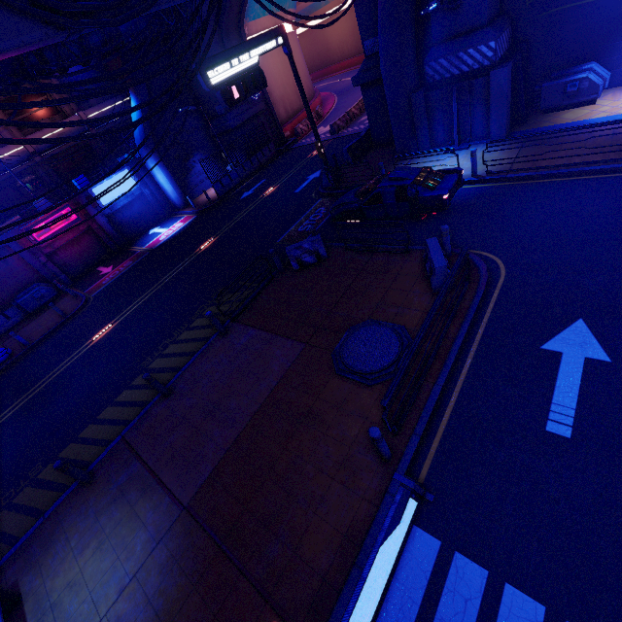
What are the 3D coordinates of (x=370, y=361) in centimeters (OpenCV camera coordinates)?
(152, 127, 791)

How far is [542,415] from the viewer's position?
590 centimetres

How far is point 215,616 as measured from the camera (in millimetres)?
5395

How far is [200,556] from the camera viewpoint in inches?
243

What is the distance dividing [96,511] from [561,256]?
1386cm

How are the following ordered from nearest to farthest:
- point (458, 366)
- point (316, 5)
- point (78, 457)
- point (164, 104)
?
point (458, 366) → point (164, 104) → point (78, 457) → point (316, 5)

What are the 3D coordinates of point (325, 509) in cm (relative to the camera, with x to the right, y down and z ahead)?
(27, 380, 595)

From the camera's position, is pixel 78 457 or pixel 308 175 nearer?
pixel 78 457

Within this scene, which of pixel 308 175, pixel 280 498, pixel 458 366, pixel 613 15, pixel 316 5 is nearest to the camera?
pixel 280 498

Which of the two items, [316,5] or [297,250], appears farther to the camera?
[316,5]

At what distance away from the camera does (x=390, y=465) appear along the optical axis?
609 centimetres

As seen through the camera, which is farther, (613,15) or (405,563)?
(613,15)

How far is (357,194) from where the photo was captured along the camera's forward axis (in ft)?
42.6

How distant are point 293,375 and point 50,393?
11769 millimetres

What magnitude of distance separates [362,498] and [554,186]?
11780mm

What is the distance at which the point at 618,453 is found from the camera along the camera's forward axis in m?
5.11

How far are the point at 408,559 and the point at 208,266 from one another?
49.1 ft

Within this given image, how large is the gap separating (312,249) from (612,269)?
8.77 m

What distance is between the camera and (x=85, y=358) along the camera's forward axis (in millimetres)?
14414

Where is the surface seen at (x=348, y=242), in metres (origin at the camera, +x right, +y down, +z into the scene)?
(1.57, -2.88, 13.07)

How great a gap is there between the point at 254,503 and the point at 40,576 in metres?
5.47

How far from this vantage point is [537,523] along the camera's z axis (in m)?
4.88

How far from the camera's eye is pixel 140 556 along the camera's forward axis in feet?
21.8
